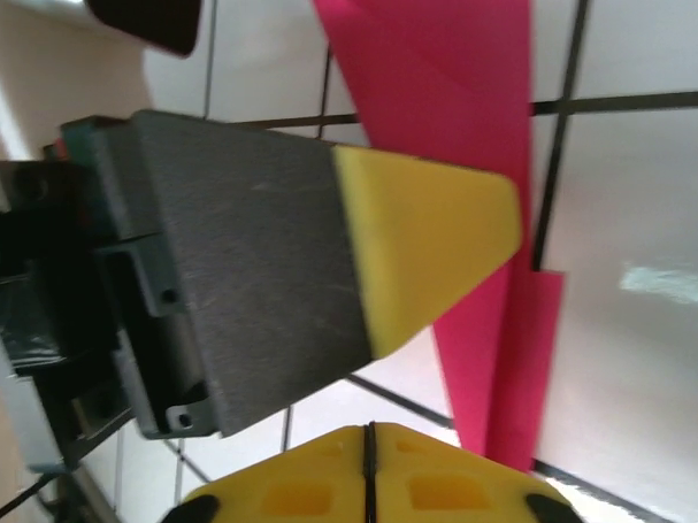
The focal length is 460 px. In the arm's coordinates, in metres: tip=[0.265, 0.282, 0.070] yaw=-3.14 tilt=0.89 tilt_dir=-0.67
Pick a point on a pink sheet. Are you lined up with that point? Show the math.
Pink sheet: pixel (436, 71)
Spot straight below the gripper: (504, 399)
Gap right in the image ≈ -0.019 m
Gap up in the image ≈ 0.105 m
Image right, in the arm's axes = (cos(yaw), sin(yaw)) = (cos(-3.14), sin(-3.14)) = (-1.000, -0.002)
Image up, in the arm's axes = (-sin(yaw), cos(yaw)) = (0.002, -1.000)
Move = gap right × image right + gap up × image up = -0.019 × (-1.000, -0.002) + 0.105 × (0.002, -1.000) = (0.019, -0.105) m
Target = tip + move = (0.265, 0.282) + (0.019, -0.105) = (0.284, 0.177) m
Length of the move = √(0.019² + (-0.105)²) = 0.107 m
Lined up (within 0.02 m)? 0.107 ≥ 0.02, so no
